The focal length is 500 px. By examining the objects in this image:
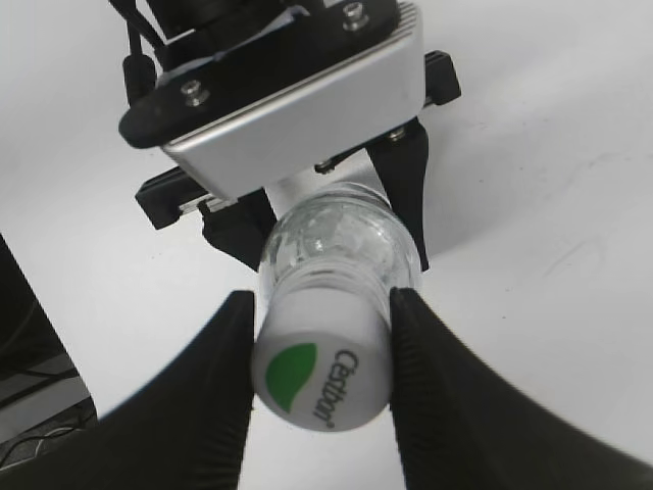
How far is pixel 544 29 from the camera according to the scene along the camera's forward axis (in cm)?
25.4

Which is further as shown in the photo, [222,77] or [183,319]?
[183,319]

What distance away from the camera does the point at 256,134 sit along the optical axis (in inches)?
4.93

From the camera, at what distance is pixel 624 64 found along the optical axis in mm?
252

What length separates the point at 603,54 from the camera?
0.828 feet

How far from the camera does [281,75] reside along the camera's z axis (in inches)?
4.85

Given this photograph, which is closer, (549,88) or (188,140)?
(188,140)

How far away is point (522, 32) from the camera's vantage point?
0.838 ft

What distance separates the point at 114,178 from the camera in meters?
0.289

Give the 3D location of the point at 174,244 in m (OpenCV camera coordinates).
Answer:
(-0.089, 0.011, 0.291)

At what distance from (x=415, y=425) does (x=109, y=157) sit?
0.252 m

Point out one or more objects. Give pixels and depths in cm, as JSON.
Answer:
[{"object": "cap", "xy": [319, 386], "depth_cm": 10.3}]

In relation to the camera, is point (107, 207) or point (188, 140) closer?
point (188, 140)

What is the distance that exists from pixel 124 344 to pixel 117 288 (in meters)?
0.035

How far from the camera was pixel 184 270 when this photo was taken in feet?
0.961

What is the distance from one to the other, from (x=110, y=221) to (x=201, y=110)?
0.196m

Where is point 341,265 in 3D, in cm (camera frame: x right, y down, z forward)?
(0.3, 1.0, 12.1)

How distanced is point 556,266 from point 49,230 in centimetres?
28.9
